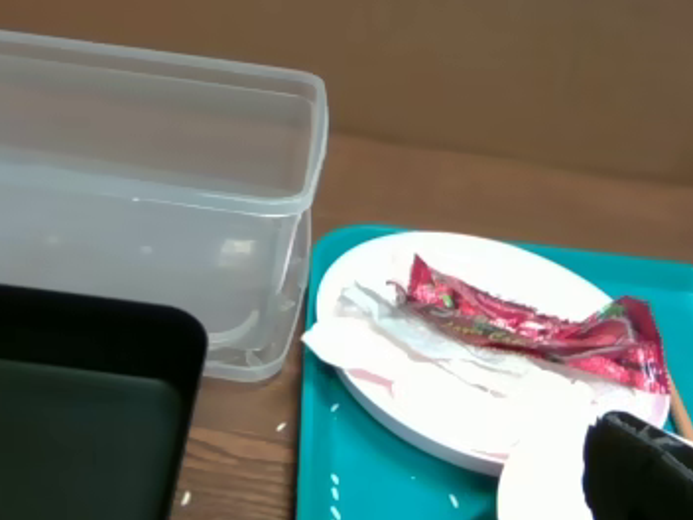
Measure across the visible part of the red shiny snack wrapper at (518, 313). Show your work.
Actual size ~ 13.0 cm
Opposite edges: (408, 285), (662, 350)
Apparent size = sqrt((662 - 408)**2 + (350 - 285)**2) = 262 px
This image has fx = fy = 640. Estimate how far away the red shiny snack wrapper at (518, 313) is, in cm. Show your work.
Depth = focal length * actual size / apparent size = 640 * 13.0 / 262 = 31.8 cm
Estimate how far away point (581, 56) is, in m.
0.56
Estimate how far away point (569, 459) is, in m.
0.24
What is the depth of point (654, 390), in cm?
29.9
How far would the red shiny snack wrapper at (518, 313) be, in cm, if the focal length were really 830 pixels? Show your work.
Depth = focal length * actual size / apparent size = 830 * 13.0 / 262 = 41.2 cm
